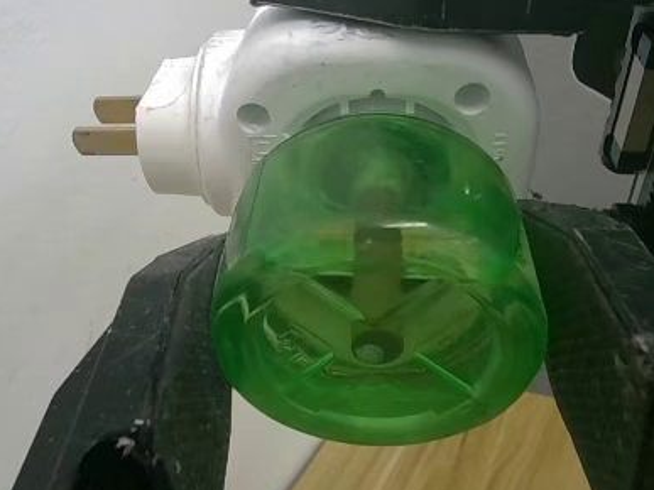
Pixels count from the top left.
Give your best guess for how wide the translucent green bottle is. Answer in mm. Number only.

36

